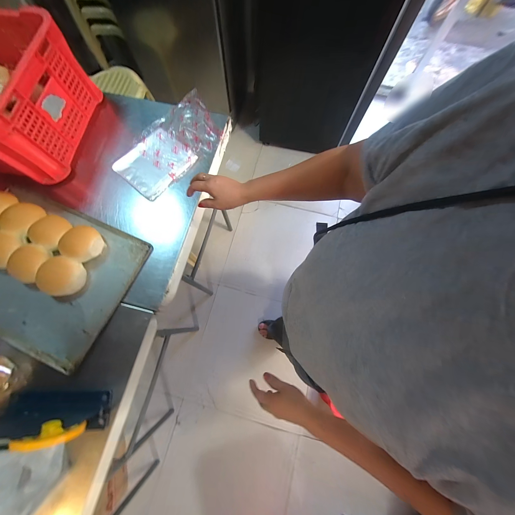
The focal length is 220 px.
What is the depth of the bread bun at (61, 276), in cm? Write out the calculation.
Edges: (35, 276), (87, 276)
Real size ≈ 12.0 cm
Size in pixels = 87 - 35 = 52 px
Distance from the camera = focal length · real size / size in pixels = 220 · 12.0 / 52 = 50.8 cm
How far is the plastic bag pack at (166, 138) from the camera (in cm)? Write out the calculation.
Edges: (127, 182), (209, 113)
Real size ≈ 30.5 cm
Size in pixels = √((209 - 127)² + (182 - 113)²) = 107 px
Distance from the camera = focal length · real size / size in pixels = 220 · 30.5 / 107 = 62.7 cm
